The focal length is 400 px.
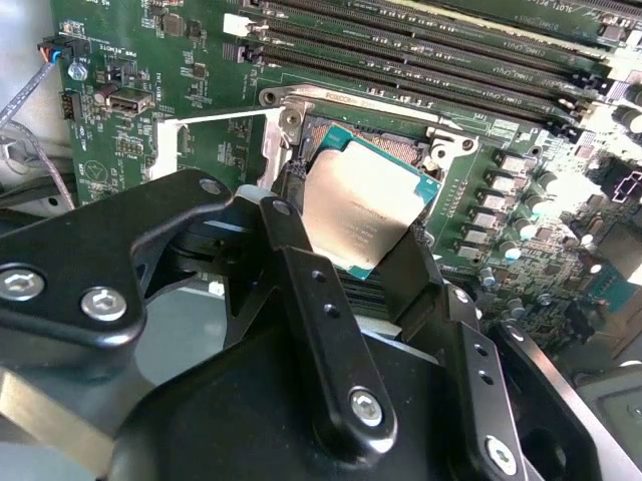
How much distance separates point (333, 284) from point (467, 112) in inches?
4.98

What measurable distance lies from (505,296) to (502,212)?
0.194 feet

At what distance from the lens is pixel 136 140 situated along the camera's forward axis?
0.641 ft

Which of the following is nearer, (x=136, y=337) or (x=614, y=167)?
(x=136, y=337)

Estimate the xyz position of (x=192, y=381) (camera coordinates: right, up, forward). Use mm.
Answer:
(-20, -22, 61)

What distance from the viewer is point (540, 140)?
0.595 ft

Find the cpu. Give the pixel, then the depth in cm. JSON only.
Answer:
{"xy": [366, 200], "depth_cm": 14.3}

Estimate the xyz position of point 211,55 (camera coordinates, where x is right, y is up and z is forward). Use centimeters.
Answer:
(-4.7, 7.9, 17.1)

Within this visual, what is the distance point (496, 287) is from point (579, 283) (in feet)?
0.151

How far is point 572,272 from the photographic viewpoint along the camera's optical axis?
22.1cm

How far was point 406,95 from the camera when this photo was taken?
172 millimetres

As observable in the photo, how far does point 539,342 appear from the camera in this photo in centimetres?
25.3

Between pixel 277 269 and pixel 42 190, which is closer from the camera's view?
pixel 277 269

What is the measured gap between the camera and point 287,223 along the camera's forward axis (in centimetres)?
10.8

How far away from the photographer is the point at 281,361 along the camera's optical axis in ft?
0.232

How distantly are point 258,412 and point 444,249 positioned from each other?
0.177 meters

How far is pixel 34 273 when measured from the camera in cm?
6.1

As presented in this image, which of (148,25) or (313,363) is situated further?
(148,25)
